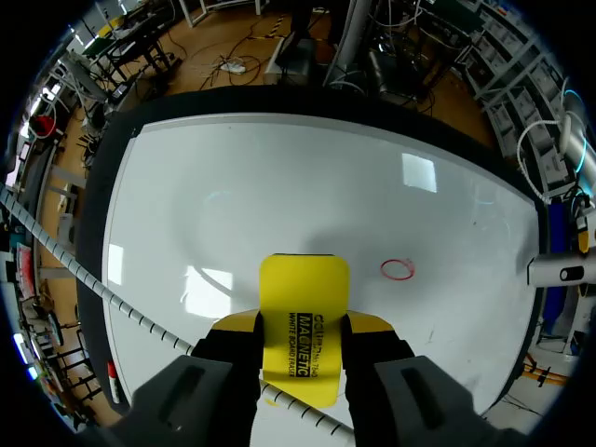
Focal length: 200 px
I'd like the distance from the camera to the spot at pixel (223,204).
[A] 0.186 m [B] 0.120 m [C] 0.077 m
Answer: A
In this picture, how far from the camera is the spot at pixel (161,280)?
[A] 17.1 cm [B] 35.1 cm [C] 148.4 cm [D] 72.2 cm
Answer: A
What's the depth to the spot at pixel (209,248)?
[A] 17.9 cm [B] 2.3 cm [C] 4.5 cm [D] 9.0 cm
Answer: A
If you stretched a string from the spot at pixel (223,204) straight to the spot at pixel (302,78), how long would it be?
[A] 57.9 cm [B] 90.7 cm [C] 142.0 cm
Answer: B
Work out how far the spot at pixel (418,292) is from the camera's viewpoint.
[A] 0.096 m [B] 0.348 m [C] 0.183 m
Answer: C
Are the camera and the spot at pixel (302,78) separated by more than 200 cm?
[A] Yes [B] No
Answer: B
